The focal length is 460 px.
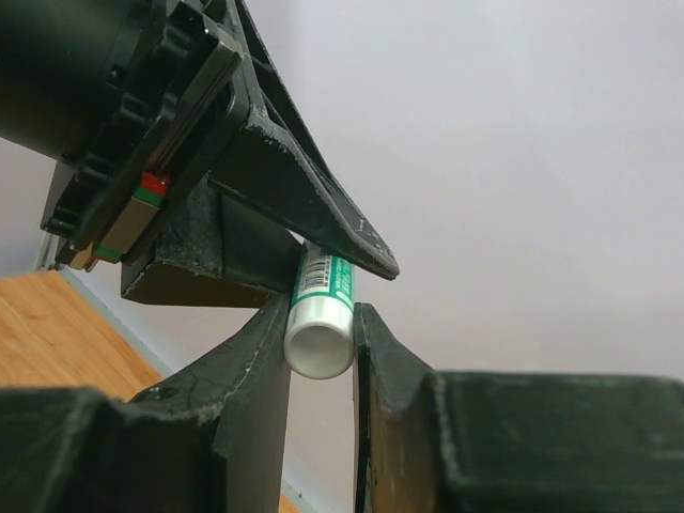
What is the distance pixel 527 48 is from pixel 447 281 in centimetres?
24.7

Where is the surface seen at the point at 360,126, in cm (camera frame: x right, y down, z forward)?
(2.2, -15.0, 52.8)

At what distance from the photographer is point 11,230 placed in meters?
0.707

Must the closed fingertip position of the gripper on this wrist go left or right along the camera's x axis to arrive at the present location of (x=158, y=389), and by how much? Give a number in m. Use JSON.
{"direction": "left", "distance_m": 0.025}

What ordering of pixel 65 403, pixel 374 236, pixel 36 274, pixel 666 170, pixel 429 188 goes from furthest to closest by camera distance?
pixel 36 274, pixel 429 188, pixel 666 170, pixel 374 236, pixel 65 403

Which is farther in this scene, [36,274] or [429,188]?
[36,274]

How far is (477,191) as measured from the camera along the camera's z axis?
48.2 cm

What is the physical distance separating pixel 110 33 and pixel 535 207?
430mm

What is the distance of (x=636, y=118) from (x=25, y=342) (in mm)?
753

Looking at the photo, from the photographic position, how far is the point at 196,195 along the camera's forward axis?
0.502 ft

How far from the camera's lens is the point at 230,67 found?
0.103 meters

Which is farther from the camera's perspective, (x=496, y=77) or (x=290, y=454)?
(x=290, y=454)

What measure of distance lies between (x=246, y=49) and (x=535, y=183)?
0.395m

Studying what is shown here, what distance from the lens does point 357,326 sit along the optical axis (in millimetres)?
119

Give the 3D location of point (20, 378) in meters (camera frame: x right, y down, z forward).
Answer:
(-0.394, 0.150, 0.557)

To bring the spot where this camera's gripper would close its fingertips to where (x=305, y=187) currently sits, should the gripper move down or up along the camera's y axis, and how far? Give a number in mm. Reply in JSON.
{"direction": "up", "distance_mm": 36}

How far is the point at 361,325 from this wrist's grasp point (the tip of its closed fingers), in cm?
3.4

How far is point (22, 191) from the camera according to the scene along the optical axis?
2.253 feet

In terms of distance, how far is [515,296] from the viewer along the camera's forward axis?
18.88 inches

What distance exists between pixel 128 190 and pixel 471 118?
1.398 ft

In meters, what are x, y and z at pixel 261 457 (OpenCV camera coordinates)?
(-0.016, 0.041, 0.093)

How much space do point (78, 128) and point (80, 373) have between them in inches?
23.33

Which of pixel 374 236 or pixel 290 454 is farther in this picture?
pixel 290 454

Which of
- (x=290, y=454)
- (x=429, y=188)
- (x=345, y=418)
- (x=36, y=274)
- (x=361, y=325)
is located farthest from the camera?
(x=36, y=274)

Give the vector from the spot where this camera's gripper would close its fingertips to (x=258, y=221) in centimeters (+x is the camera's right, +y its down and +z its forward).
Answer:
(-2.4, -3.0, 1.9)

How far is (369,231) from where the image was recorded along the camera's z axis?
164 millimetres

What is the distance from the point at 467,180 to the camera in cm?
48.4
